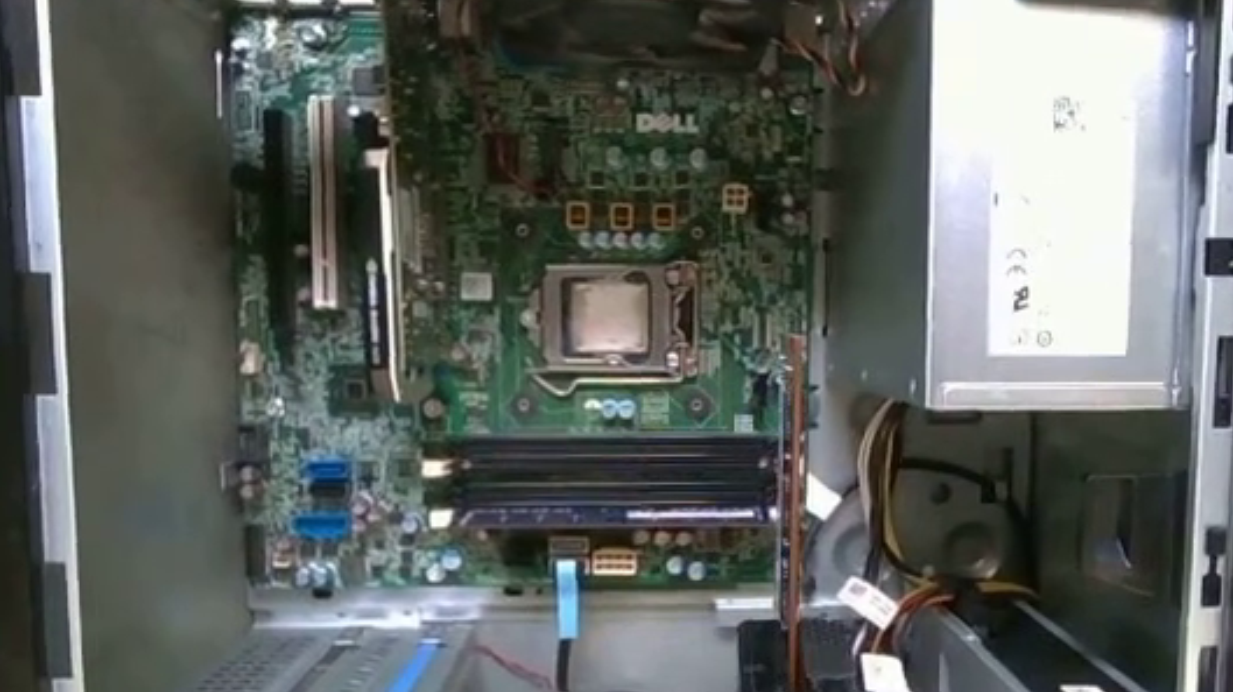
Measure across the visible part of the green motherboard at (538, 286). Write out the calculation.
Real size ≈ 24.5 cm
Endpoints: (239, 285), (813, 288)
Size in pixels = √((813 - 239)² + (288 - 285)²) = 574 px
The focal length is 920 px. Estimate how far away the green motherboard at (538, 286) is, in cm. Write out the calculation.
Depth = focal length × real size / size in pixels = 920 × 24.5 / 574 = 39.3 cm
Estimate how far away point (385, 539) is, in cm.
40.2
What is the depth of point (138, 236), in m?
0.318
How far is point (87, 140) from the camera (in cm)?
29.0
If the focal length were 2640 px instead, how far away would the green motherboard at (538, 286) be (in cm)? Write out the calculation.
Depth = focal length × real size / size in pixels = 2640 × 24.5 / 574 = 112.7 cm
